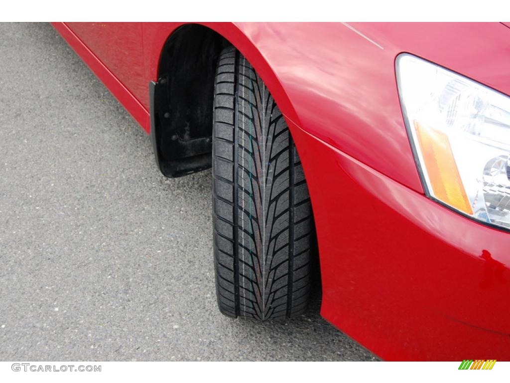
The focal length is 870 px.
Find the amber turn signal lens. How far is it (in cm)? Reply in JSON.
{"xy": [442, 168], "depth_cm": 152.0}
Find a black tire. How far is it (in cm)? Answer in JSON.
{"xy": [257, 199], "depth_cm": 182.0}
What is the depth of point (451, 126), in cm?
154.0
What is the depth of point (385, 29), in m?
1.611
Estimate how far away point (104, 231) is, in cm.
230.5
